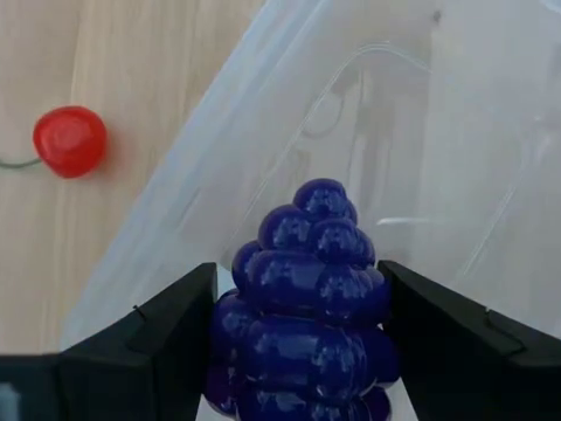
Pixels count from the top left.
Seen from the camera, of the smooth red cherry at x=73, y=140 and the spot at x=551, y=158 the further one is the spot at x=551, y=158.
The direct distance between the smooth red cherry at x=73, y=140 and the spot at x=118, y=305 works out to 64 mm.
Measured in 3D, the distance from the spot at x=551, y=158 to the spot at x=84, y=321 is 193 mm.
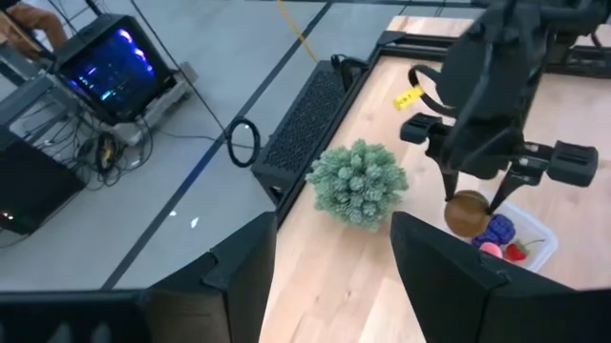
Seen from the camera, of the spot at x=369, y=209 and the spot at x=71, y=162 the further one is the spot at x=71, y=162.
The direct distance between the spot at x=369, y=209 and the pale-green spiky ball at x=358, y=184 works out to 43 mm.
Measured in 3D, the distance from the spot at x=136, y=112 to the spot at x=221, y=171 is 844 mm.
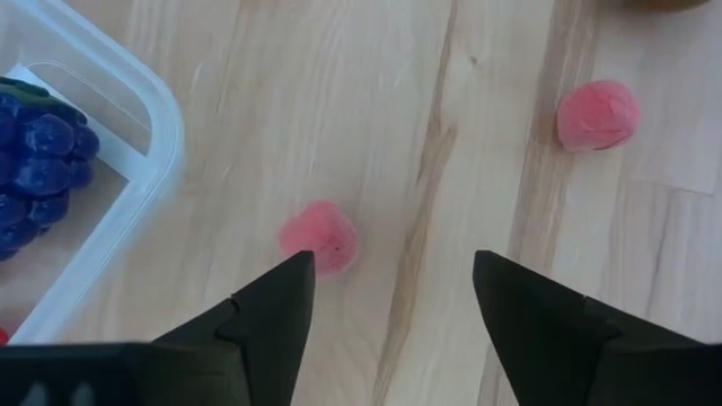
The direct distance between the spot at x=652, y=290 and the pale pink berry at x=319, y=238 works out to 156 mm.
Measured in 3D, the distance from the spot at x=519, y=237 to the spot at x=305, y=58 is 127 mm.
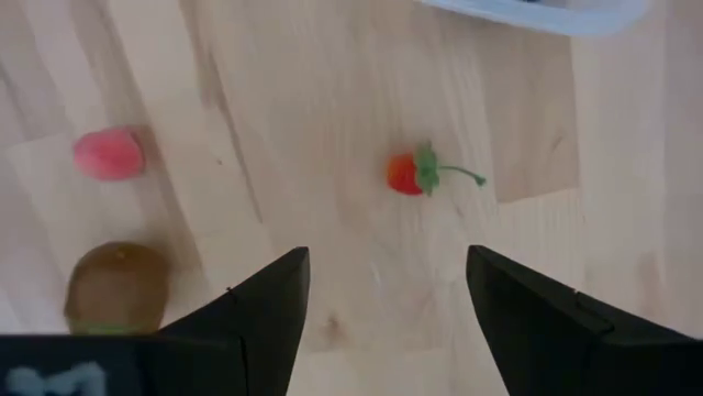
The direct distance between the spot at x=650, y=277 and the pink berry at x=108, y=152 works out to 328 mm.
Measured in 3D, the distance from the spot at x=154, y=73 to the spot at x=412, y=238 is 177 mm.
